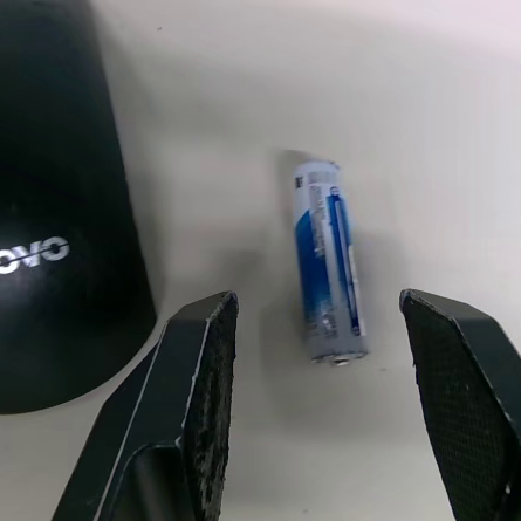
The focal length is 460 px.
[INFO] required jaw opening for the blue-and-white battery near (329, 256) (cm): 1.4
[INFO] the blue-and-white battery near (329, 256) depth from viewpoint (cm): 11.5
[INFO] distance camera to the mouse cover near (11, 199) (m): 0.094
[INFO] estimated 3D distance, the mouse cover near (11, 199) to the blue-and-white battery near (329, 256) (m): 0.072
